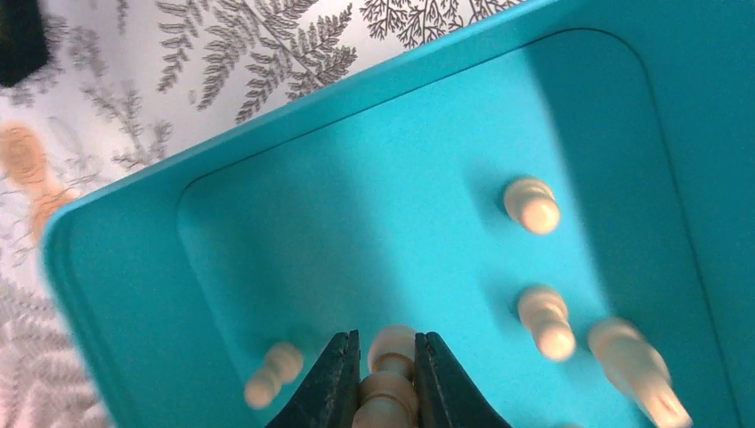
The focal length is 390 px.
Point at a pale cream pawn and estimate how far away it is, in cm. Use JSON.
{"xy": [633, 363], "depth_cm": 10.9}
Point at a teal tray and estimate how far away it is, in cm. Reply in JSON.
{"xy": [320, 226], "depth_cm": 15.1}
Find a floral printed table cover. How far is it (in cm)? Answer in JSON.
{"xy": [168, 69], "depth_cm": 15.6}
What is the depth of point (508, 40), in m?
0.101
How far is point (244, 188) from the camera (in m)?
0.155
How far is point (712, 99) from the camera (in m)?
0.090
